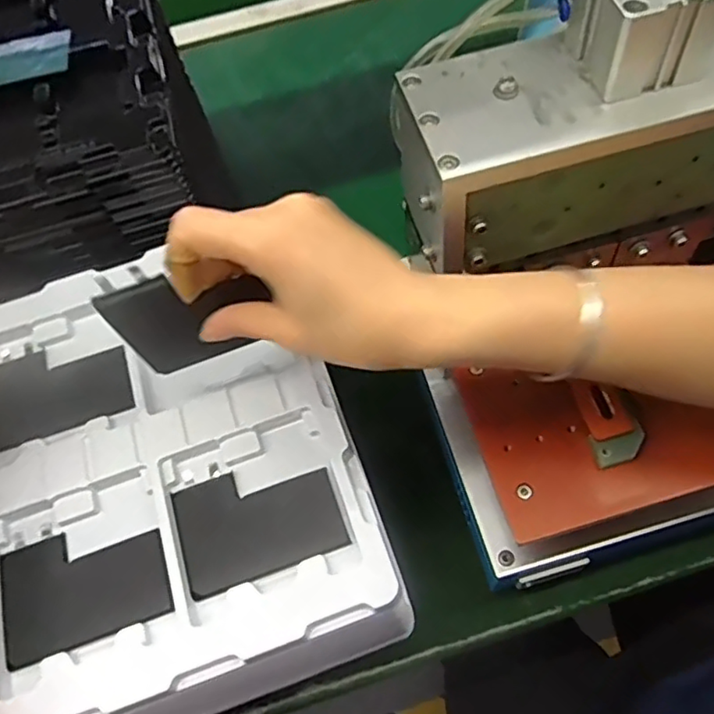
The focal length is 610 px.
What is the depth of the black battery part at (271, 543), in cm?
34.2
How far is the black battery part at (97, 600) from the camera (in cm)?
33.1
